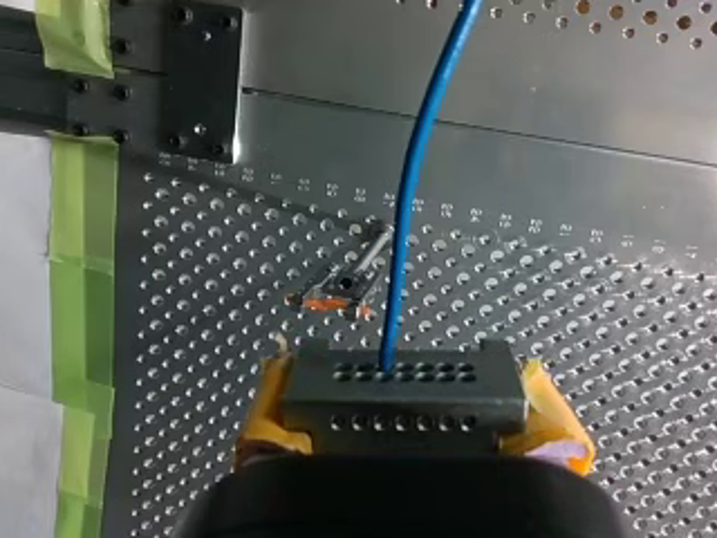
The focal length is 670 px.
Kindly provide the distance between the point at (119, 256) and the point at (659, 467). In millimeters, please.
Somewhere around 420 mm.

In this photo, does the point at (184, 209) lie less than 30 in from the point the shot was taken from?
Yes

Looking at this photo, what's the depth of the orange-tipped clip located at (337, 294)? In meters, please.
Close to 0.320 m.

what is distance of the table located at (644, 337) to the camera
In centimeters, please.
About 44.9 cm.

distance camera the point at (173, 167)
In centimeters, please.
The camera is 48.2 cm from the point at (173, 167).

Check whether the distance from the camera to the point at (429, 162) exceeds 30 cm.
Yes

